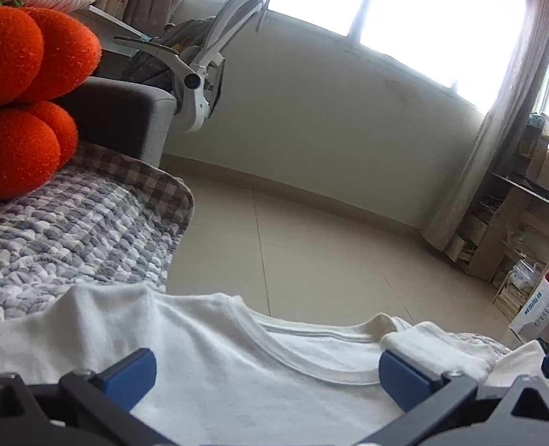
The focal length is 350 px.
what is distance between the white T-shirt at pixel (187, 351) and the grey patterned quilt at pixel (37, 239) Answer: roughly 21 cm
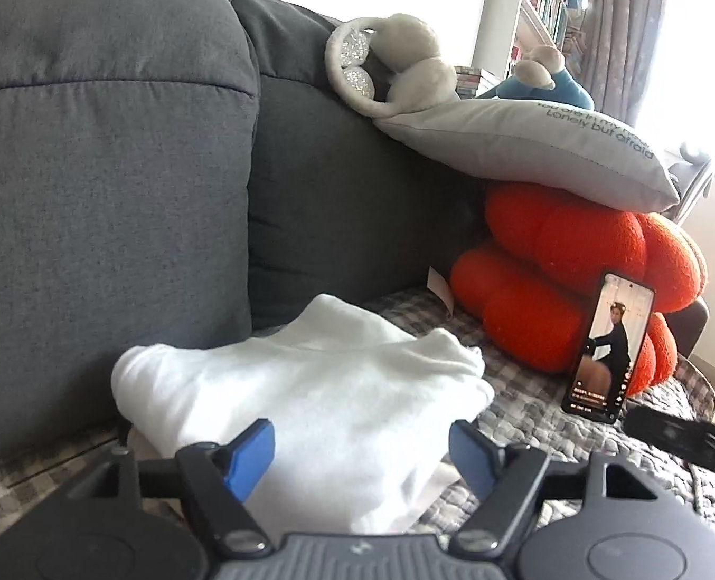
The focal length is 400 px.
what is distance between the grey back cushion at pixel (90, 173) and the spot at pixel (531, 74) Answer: roughly 50 cm
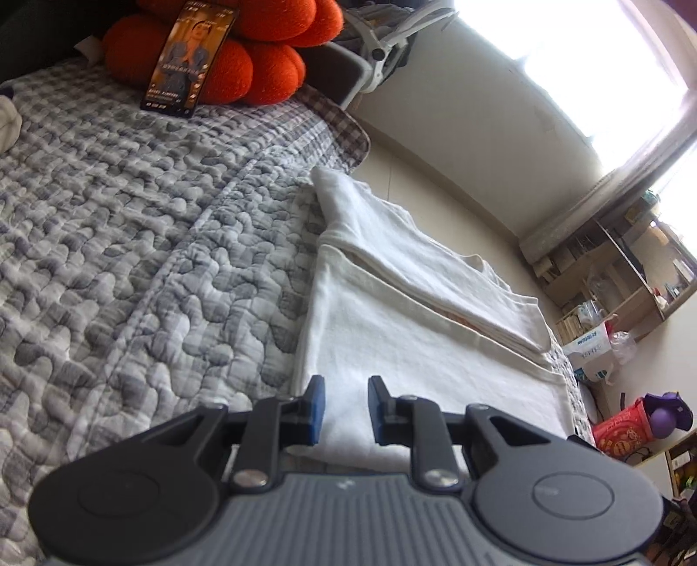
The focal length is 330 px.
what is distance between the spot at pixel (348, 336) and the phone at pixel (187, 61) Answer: roughly 38 cm
